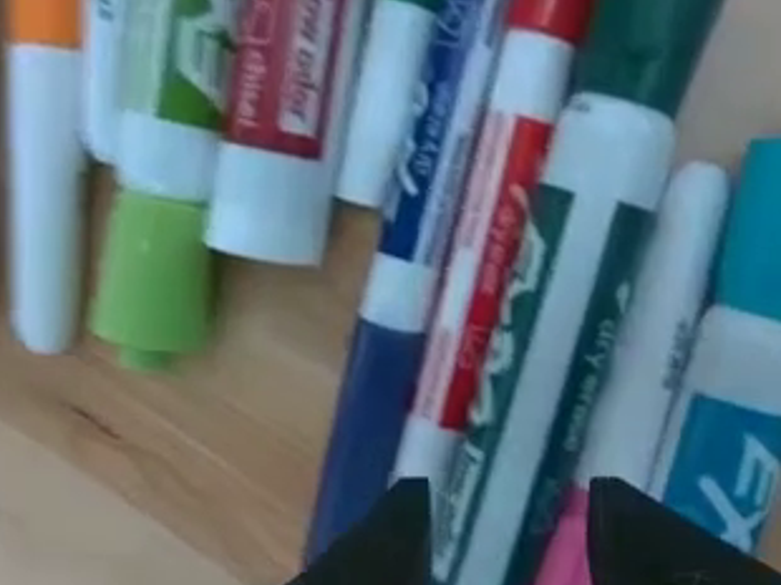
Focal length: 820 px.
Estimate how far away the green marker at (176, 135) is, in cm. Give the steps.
Real size ≈ 1.5 cm
Edge pixels: (119, 129), (217, 140)
Size in the image = √((217 − 119)² + (140 − 129)²) = 99 px
Depth = focal length × real size / size in the image = 820 × 1.5 / 99 = 12.4 cm
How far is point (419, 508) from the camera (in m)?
0.10
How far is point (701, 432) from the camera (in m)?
0.12
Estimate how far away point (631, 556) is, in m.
0.09
